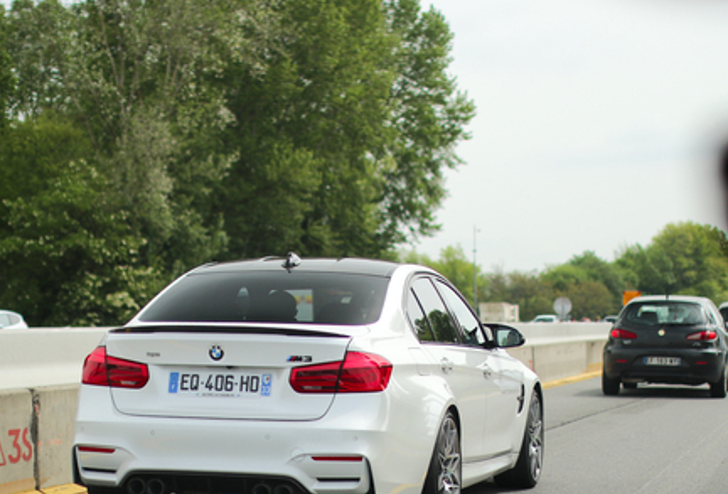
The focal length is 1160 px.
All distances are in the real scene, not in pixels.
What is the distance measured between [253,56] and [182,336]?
3572 centimetres

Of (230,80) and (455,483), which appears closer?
(455,483)

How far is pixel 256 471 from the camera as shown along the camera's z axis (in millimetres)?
5880

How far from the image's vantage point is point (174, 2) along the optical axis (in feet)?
122

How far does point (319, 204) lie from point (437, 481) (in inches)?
1656

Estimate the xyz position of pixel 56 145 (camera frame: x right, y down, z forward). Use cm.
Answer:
(-1158, -381, 4349)

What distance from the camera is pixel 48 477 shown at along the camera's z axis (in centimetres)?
842

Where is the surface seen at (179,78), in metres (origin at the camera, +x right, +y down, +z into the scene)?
(-6.27, -5.72, 39.38)

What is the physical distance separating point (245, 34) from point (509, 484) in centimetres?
3489

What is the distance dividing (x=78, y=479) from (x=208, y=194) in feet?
114

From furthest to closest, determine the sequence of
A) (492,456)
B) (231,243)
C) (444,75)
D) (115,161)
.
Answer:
(444,75), (231,243), (115,161), (492,456)

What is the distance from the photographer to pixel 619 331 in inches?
759

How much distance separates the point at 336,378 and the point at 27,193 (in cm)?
4119

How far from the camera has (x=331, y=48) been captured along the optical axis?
45.3 meters

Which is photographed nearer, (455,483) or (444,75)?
(455,483)

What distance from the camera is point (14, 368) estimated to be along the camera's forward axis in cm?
1446

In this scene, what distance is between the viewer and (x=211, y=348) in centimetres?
612

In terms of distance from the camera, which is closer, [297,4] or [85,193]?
[85,193]

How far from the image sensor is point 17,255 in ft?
128

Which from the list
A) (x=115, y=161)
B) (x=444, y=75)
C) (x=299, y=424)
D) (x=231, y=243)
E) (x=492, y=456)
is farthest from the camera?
(x=444, y=75)

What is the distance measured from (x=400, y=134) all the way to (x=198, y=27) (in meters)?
16.7

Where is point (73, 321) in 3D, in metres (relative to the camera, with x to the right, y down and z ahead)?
(-9.34, 2.38, 36.91)

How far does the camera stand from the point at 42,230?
3830 centimetres
